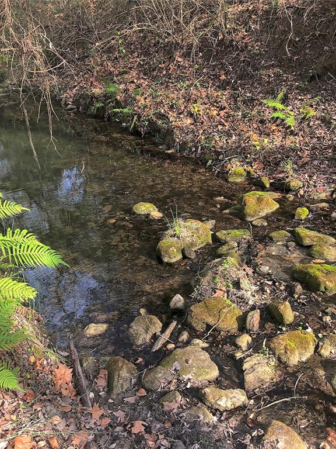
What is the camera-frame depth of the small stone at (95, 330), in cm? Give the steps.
Edge pixels: (83, 329), (107, 329)
Real size across the line of sight ≈ 28.6 cm
Apparent size = 107 - 83 = 24 px
Focal length ≈ 360 px
Distance = focal length × real size / apparent size = 360 × 28.6 / 24 = 429.0 cm
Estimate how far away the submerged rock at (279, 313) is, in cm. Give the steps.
Edge pixels: (268, 312), (293, 313)
Real size across the line of sight ≈ 29.1 cm
Apparent size = √((293 - 268)² + (313 - 312)²) = 25 px
Distance = focal length × real size / apparent size = 360 × 29.1 / 25 = 419.0 cm
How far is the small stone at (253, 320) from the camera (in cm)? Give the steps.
Edge pixels: (255, 309), (252, 332)
Real size across the line of sight ≈ 27.2 cm
Apparent size = √((255 - 252)² + (332 - 309)²) = 23 px
Distance = focal length × real size / apparent size = 360 × 27.2 / 23 = 425.7 cm
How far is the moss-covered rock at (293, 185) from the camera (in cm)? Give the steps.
Edge pixels: (284, 185), (302, 185)
Real size across the line of sight ≈ 38.7 cm
Apparent size = 302 - 284 = 18 px
Distance = focal length × real size / apparent size = 360 × 38.7 / 18 = 774.0 cm
